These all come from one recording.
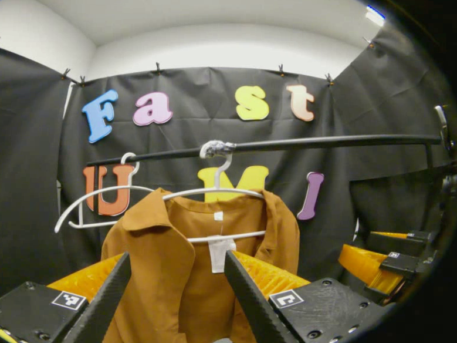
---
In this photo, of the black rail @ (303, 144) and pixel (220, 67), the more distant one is pixel (220, 67).
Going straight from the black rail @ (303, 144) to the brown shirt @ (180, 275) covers 11.6 in.
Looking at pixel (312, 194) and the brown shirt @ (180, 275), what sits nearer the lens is the brown shirt @ (180, 275).
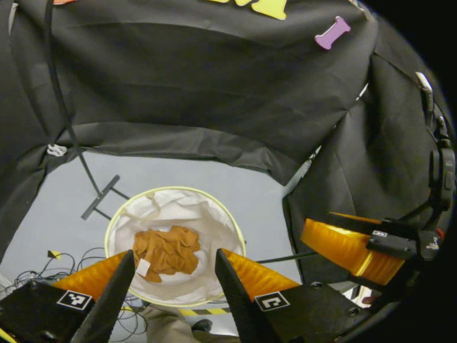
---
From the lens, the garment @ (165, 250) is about 25.5 in away.
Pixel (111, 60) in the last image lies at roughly 20.2 in from the camera.
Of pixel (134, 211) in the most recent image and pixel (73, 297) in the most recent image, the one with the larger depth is pixel (134, 211) in the most recent image.
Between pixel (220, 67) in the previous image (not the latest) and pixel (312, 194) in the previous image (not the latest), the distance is 37.9 in.
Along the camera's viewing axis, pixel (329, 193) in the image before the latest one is 35.9 in out.
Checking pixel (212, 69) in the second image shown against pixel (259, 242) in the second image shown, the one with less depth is pixel (212, 69) in the second image shown.
